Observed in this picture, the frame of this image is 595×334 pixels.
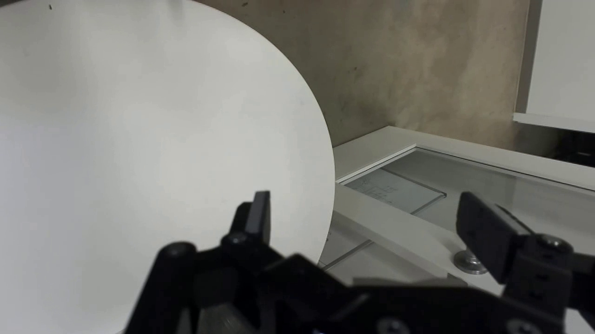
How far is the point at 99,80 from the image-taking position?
57.1 centimetres

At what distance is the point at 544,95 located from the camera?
9.962 feet

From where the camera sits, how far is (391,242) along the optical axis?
3.588 ft

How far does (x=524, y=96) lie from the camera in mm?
3171

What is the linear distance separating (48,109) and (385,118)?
1.861 meters

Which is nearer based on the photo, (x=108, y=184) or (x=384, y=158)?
(x=108, y=184)

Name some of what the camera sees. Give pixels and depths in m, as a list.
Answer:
- white table (162, 115): 0.639 m

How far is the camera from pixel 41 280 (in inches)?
23.06

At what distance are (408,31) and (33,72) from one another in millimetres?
1975

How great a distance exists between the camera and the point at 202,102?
66.7 centimetres

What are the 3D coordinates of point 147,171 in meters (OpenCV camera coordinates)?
(-0.287, 0.007, 0.651)

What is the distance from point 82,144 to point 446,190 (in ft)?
4.735

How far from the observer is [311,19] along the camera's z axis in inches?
63.55

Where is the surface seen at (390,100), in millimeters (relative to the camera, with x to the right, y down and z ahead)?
(574, -422, 2121)

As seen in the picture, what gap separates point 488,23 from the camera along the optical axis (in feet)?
8.330

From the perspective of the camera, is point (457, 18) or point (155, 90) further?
point (457, 18)

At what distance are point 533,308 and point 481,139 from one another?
10.725 feet

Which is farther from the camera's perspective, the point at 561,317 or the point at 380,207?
the point at 380,207
